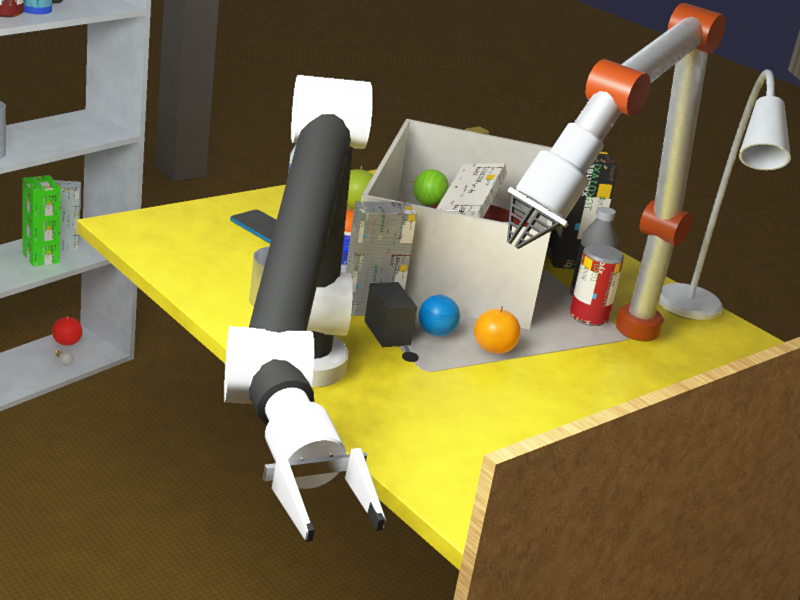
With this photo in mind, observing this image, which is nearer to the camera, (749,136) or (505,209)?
(749,136)

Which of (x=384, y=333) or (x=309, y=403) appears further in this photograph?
(x=384, y=333)

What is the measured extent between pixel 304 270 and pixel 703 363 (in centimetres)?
76.9

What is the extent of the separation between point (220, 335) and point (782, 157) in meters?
0.853

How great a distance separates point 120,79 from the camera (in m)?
2.907

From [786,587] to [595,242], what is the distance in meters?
0.681

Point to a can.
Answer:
(596, 284)

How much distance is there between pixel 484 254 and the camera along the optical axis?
194.0 centimetres

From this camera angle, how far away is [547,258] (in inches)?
88.28

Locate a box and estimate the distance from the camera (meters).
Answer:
(390,314), 1.839 meters

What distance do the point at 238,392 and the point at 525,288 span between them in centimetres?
65.9

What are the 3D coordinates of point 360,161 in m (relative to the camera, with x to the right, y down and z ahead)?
(-0.150, -0.526, 4.685)

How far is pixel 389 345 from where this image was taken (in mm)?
1866

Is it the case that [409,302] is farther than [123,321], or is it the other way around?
[123,321]

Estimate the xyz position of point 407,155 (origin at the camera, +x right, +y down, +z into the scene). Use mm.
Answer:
(14, -271, 2311)

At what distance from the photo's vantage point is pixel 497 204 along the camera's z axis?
2.321 meters

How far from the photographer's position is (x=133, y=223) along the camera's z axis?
212.8cm

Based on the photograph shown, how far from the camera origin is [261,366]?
1.425 metres

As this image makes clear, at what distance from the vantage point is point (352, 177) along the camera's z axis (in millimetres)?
2283
